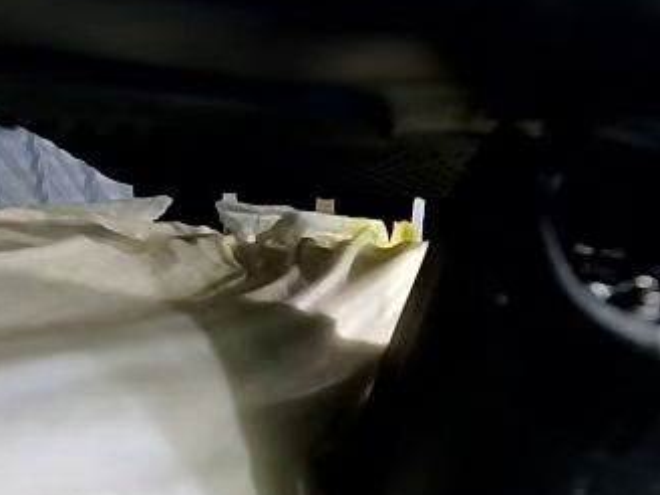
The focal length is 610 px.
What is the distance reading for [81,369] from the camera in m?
0.071

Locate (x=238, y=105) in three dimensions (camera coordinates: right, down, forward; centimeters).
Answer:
(-0.7, -1.1, 5.1)

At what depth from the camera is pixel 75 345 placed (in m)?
0.071

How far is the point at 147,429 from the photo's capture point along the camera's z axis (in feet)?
0.233

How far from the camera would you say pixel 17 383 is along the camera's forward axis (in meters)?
0.068

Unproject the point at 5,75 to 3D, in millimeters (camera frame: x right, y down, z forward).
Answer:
(-29, -15, 60)

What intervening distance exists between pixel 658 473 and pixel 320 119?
0.149ft

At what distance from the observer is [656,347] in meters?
0.054

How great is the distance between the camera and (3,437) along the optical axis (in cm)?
6.5

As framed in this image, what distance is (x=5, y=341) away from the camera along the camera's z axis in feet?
0.227

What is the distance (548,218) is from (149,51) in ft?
0.113

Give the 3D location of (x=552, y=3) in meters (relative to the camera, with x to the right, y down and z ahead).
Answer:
(0.017, -0.018, 0.049)

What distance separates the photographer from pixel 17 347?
6.9 cm

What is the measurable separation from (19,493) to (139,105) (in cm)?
4.4

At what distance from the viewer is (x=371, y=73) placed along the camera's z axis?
5.4 centimetres
